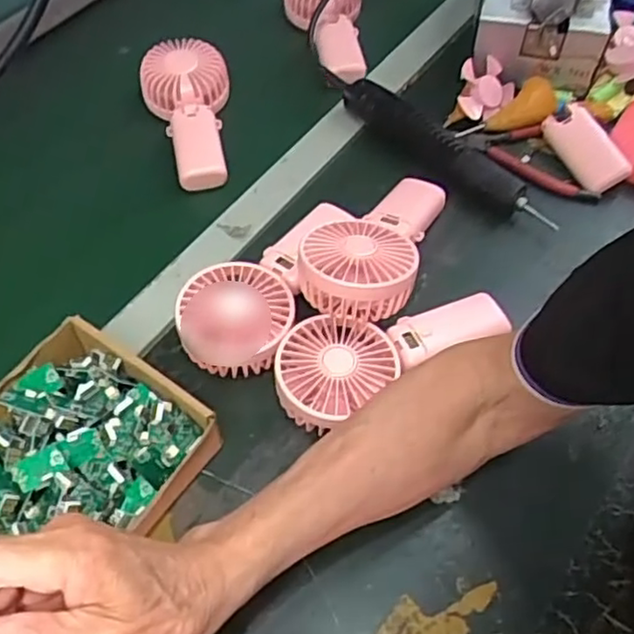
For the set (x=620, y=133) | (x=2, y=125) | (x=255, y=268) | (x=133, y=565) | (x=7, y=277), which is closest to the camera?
(x=133, y=565)

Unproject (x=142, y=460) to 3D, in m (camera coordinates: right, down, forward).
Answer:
(-0.113, 0.093, 0.438)

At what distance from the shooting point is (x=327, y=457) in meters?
0.388

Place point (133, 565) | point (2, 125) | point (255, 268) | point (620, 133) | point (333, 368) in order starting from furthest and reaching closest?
1. point (2, 125)
2. point (620, 133)
3. point (255, 268)
4. point (333, 368)
5. point (133, 565)

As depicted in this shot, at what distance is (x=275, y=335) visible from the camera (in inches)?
19.06

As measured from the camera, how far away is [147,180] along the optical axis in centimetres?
85.1

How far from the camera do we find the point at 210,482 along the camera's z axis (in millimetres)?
470

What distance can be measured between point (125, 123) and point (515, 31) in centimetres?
44.8

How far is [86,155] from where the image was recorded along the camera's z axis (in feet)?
2.662

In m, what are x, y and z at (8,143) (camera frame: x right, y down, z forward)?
(-0.356, -0.200, 0.775)

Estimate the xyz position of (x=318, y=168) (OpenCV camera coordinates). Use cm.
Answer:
(0.1, -14.3, 64.6)

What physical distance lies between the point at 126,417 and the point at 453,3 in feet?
1.890

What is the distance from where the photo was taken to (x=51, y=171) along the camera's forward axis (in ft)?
2.659

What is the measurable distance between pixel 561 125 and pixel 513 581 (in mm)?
412

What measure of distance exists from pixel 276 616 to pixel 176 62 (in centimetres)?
50.6

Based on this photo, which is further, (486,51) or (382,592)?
(486,51)

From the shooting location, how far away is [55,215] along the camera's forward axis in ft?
2.762

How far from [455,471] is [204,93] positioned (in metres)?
0.443

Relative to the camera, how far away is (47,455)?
0.426m

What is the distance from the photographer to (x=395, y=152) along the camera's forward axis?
622 mm

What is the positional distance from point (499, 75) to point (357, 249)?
0.295m

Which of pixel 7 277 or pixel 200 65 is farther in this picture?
pixel 7 277
